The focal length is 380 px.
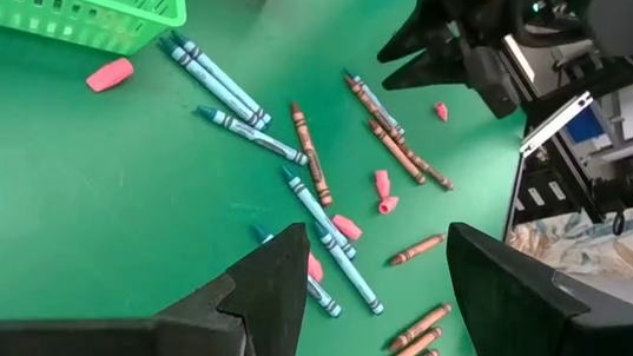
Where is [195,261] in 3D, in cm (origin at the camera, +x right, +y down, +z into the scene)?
(-7.3, 5.0, 23.7)

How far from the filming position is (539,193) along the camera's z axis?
760 millimetres

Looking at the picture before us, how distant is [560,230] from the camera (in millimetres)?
2321

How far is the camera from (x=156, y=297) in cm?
21.8

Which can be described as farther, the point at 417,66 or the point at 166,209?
the point at 417,66

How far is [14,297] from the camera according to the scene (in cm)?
18.1

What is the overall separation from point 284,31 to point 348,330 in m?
0.265

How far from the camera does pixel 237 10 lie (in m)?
0.324

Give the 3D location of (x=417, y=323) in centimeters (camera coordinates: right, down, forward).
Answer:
(9.2, 13.2, 33.9)

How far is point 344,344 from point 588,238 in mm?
2320

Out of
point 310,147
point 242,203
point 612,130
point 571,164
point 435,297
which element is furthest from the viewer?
point 612,130

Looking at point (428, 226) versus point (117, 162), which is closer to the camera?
point (117, 162)

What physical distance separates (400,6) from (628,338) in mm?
540

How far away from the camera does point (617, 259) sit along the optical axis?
1745mm

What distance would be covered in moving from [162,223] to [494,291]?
202 mm

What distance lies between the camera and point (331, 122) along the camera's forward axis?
35.3 cm

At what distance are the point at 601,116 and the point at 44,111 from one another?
3541 millimetres

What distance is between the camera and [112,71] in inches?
9.20

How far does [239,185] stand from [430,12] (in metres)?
0.238

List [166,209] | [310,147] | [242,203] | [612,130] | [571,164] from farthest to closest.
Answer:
[612,130]
[571,164]
[310,147]
[242,203]
[166,209]

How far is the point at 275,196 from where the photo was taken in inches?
11.36

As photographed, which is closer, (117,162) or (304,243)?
(304,243)

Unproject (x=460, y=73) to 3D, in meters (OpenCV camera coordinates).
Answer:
(0.123, -0.089, 0.318)
